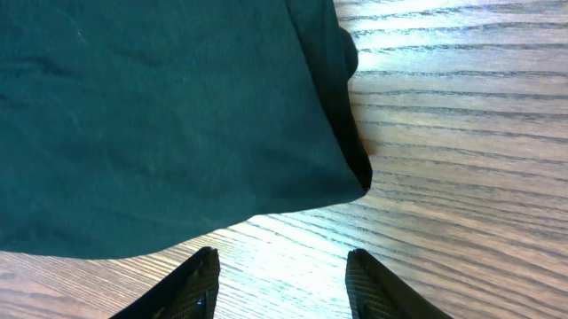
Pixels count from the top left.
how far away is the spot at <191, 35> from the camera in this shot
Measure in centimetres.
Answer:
16.9 cm
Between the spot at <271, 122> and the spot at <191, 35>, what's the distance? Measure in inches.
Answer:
2.8 in
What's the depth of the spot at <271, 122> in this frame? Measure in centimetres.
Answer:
16.7 cm
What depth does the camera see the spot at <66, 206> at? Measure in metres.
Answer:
0.229 m
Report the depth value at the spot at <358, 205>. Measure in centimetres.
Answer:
16.6 cm
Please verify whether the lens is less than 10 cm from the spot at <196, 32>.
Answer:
nope
